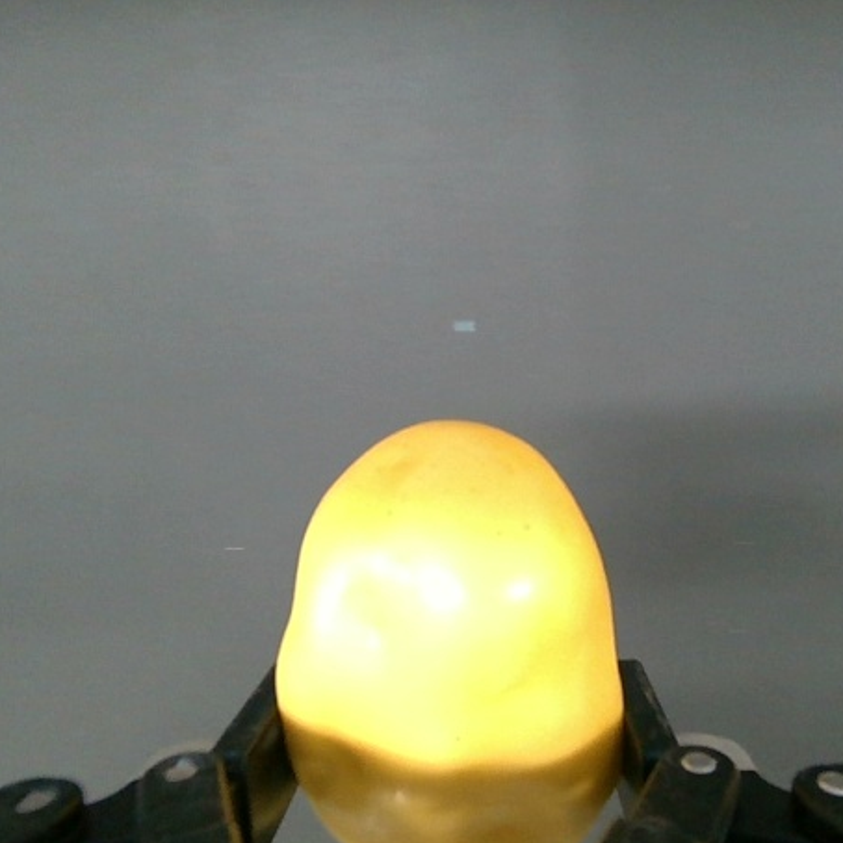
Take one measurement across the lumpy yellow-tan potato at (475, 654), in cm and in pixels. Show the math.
Actual size: about 6.3 cm
Endpoints: (279, 654), (615, 654)
Apparent size = 615 - 279 = 336 px
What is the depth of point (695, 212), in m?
0.433
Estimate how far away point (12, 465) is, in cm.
48.0
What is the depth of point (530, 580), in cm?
12.2
